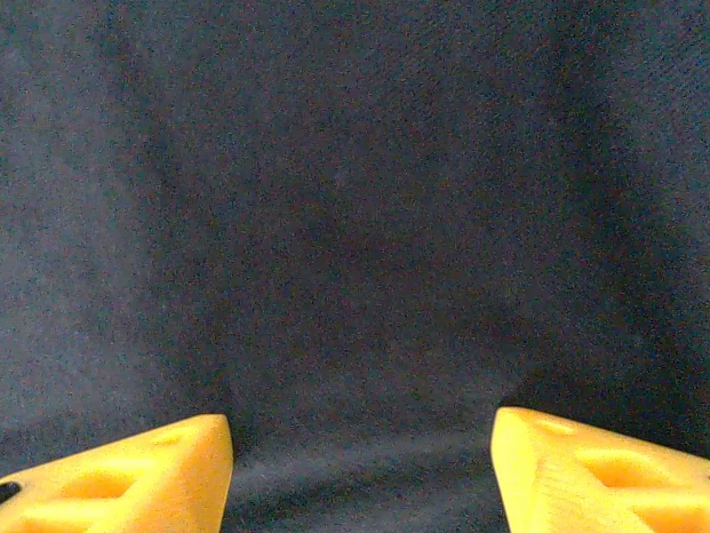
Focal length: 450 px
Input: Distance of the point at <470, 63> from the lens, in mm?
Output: About 75 mm from the camera.
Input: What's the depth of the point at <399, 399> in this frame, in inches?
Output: About 3.8 in from the camera.
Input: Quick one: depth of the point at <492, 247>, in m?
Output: 0.084 m, roughly.
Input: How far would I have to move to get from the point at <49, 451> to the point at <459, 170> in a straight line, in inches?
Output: Estimated: 4.6 in.
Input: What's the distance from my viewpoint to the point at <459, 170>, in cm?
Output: About 8.1 cm.
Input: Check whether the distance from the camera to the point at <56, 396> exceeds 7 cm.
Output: Yes.
